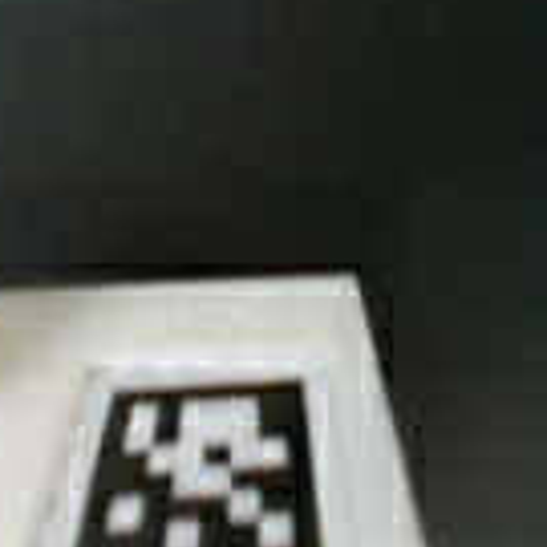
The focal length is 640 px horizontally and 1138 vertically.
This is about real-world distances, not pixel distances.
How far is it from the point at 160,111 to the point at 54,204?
0.061 ft

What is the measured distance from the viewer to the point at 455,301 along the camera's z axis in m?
0.105

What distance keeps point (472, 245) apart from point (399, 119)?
0.056 feet

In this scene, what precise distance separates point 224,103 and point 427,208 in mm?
33

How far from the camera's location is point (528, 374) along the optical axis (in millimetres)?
107

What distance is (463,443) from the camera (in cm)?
10.9

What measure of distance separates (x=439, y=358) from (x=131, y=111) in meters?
0.055

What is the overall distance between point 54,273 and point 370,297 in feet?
0.166

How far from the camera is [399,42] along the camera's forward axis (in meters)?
0.098

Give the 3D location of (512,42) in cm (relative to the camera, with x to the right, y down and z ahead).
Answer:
(3.7, -2.0, 9.9)

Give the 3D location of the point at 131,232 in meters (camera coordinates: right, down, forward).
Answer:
(-0.022, -0.004, 0.101)

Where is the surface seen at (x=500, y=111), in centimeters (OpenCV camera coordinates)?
(3.5, -1.4, 10.0)

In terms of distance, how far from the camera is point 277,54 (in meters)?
0.098

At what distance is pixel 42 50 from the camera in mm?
96

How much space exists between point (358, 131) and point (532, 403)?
0.040 metres

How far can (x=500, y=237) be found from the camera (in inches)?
4.07

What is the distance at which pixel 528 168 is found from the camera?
10.2 centimetres

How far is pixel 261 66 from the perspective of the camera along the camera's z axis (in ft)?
0.321
